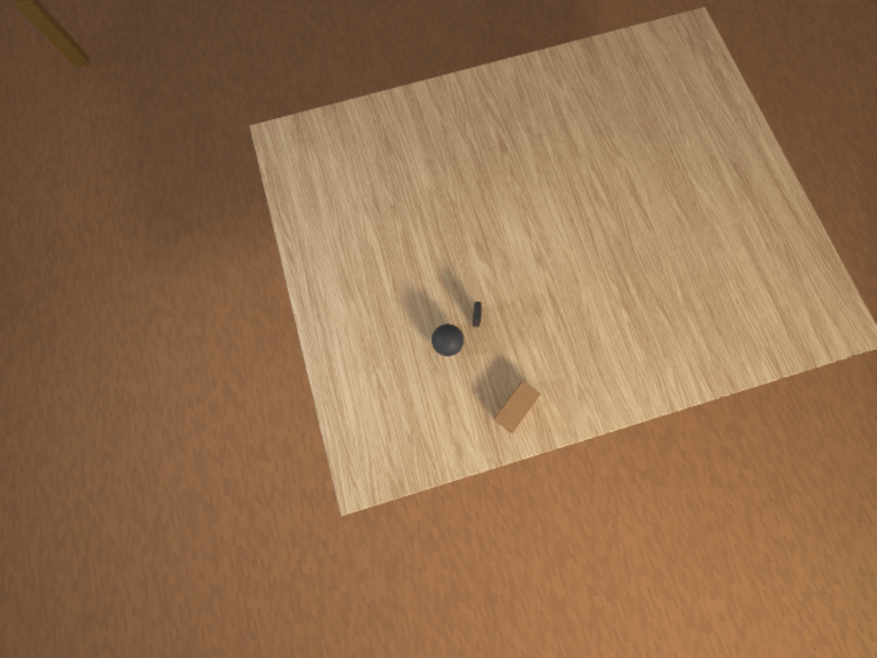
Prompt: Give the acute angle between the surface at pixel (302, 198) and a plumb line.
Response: 90 deg

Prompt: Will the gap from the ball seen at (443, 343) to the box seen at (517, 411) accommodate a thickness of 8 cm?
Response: yes

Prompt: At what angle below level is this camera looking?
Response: 76 deg

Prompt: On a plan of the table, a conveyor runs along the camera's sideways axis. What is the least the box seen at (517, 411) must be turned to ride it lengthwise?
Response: 52 deg

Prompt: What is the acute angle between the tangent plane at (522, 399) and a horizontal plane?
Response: 0 deg

